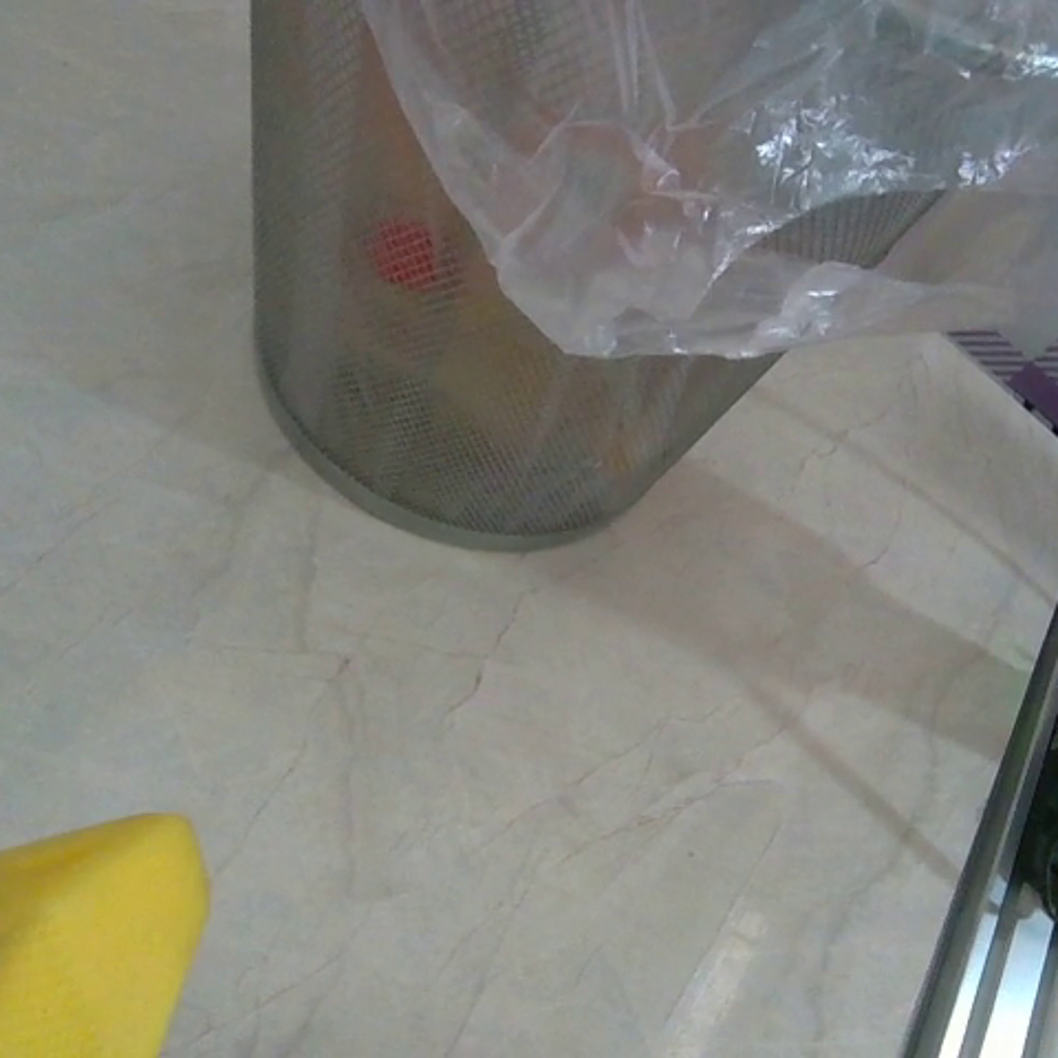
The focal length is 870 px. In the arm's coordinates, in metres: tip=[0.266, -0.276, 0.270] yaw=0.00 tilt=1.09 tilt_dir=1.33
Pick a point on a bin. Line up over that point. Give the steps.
Bin: at (417, 391)
Going straight down, the gripper lands at: (332, 1020)
Gap right in the picture ~ -0.015 m (measured parallel to the ground, though from here the point appears right of the landing spot)
Gap up in the picture ~ 0.191 m
Picture right, in the arm's axes = (cos(yaw), sin(yaw)) = (cos(0.00), sin(0.00)) = (1.000, 0.000)
Picture up, in the arm's axes = (-sin(yaw), cos(yaw)) = (0.000, 1.000)
Move = gap right * picture right + gap up * picture up = -0.015 * (1.000, 0.000) + 0.191 * (0.000, 1.000) = (-0.015, 0.191) m
Target = tip + move = (0.266, -0.276) + (-0.015, 0.191) = (0.251, -0.085) m
Distance to move = sqrt((-0.015)**2 + 0.191**2) = 0.192 m
Lined up before the move (within 0.02 m)? 0.192 >= 0.02, so no
